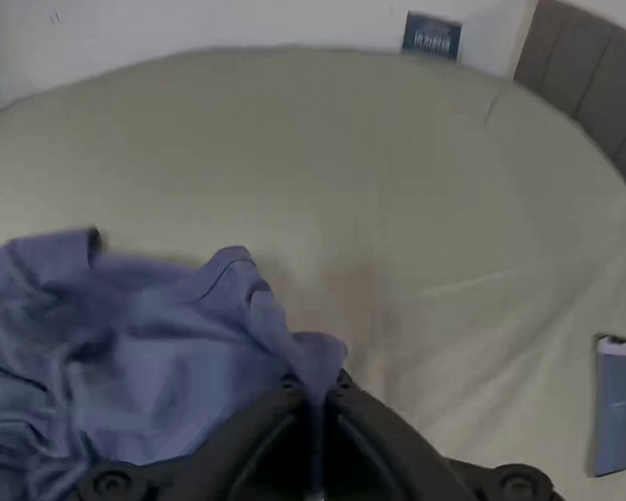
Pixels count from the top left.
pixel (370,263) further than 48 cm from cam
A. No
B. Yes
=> A.
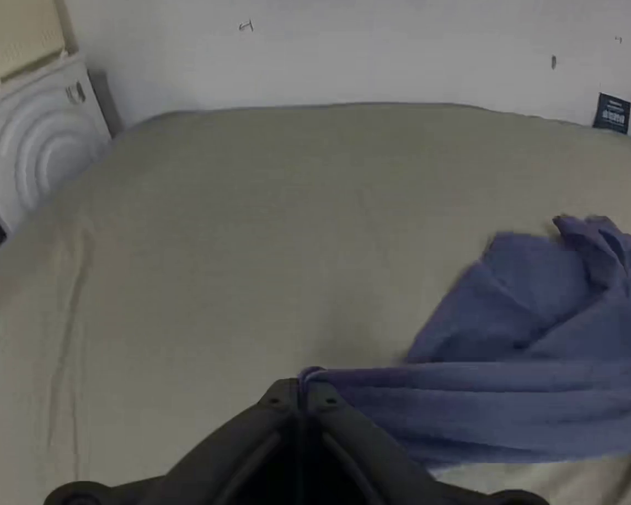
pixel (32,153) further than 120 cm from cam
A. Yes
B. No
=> B.
